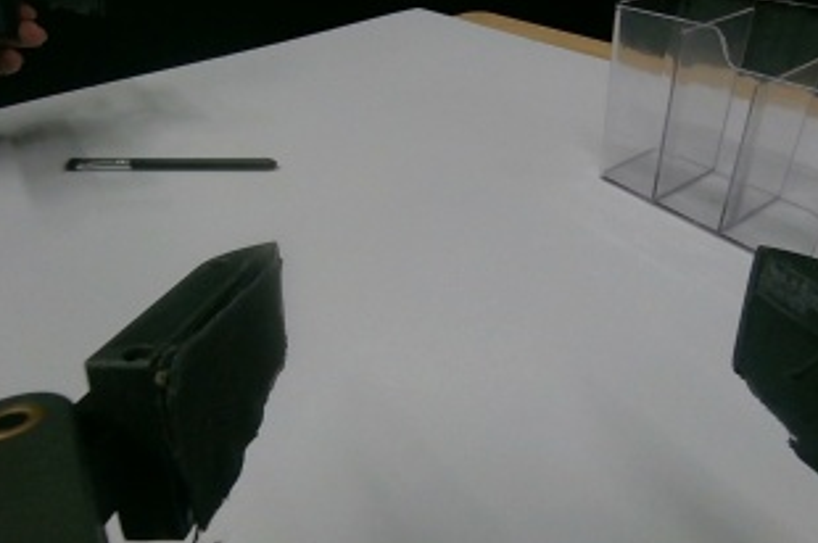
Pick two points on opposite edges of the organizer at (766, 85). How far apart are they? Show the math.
Real span ≈ 12.3 cm
Edges: (744, 245), (784, 0)
Apparent span = √((784 − 744)² + (245 − 0)²) = 248 px
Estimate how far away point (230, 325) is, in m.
0.079
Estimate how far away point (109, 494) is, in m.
0.070
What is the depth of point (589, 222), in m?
0.312
